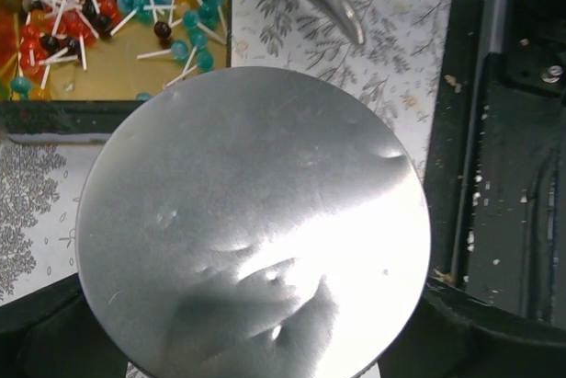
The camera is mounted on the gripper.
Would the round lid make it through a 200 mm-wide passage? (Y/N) Y
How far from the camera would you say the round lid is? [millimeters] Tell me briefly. Depth: 88 mm.
